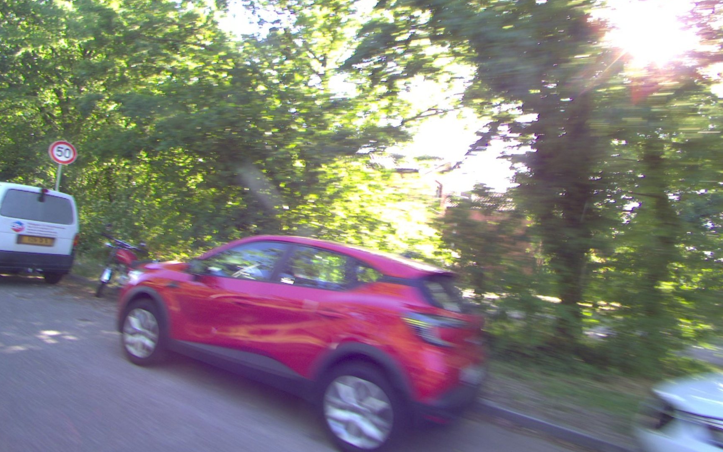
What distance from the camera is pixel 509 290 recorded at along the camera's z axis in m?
6.62

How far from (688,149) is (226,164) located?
736 cm

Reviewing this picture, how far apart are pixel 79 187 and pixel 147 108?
370 inches

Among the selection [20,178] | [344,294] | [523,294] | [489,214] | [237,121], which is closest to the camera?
[344,294]

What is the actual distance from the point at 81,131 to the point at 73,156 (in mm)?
3032

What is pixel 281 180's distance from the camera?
25.3 ft

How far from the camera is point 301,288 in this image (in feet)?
11.8

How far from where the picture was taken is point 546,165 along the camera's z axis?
272 inches

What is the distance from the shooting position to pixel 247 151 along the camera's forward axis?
7791 mm

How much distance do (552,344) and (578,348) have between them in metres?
0.39

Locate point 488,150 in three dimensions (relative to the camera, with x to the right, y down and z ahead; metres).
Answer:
(1.79, -1.02, 5.92)

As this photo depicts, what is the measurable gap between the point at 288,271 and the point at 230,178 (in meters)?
5.68

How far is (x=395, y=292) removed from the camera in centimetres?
330

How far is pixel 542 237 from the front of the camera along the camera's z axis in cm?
626

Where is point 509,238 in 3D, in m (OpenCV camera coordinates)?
(2.21, 0.19, 6.25)

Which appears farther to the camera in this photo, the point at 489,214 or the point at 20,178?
the point at 20,178

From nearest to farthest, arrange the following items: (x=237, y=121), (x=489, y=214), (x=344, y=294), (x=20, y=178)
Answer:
(x=344, y=294)
(x=489, y=214)
(x=237, y=121)
(x=20, y=178)

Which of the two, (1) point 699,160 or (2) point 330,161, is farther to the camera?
(2) point 330,161

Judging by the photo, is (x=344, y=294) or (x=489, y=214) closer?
(x=344, y=294)

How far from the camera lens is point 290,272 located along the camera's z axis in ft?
12.0

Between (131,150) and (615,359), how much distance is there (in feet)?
36.6

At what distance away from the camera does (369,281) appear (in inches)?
135

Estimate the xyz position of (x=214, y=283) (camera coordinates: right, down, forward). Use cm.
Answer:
(-145, 54, 403)
